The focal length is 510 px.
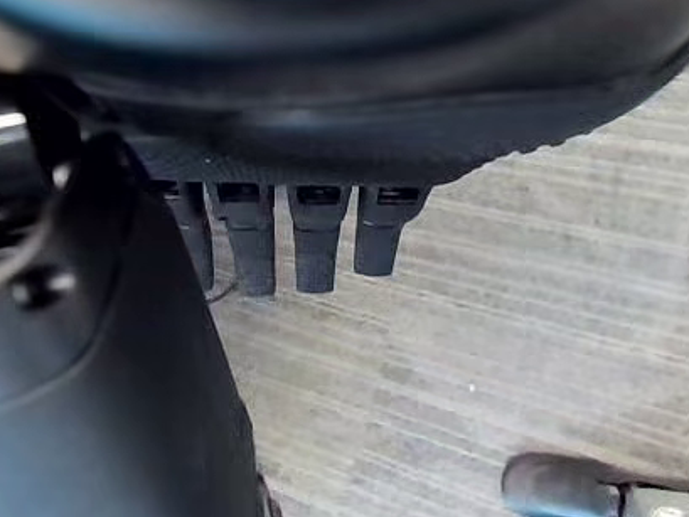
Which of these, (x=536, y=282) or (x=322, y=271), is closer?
(x=322, y=271)

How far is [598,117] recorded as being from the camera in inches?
2.92

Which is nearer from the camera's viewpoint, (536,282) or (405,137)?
(405,137)

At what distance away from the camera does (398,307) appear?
0.688m

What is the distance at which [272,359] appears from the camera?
749 mm

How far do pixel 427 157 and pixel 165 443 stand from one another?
0.178 feet

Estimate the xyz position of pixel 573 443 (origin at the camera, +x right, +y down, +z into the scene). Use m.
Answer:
(0.261, 0.212, 0.614)

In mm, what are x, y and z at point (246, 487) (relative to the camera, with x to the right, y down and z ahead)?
(-16, 37, 83)

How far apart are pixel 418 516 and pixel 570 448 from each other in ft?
0.668

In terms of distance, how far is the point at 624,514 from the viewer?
1.887ft

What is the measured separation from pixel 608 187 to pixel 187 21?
0.654 metres

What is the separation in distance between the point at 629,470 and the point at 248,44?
683 millimetres

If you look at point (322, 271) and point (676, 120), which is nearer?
point (322, 271)

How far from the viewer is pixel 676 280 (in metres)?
0.593

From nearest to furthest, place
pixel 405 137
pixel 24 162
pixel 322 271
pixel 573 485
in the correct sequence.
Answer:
1. pixel 24 162
2. pixel 405 137
3. pixel 322 271
4. pixel 573 485

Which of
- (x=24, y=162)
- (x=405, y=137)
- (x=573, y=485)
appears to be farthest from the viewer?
(x=573, y=485)

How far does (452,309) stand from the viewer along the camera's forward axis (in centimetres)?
66.5

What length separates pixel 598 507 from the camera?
0.580 m

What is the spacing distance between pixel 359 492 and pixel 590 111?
0.705 m

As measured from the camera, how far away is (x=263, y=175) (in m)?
0.084

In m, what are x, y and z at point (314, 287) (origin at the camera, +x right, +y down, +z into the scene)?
(-0.011, 0.010, 0.172)

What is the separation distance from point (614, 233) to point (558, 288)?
8.8 cm

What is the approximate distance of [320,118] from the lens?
65 millimetres
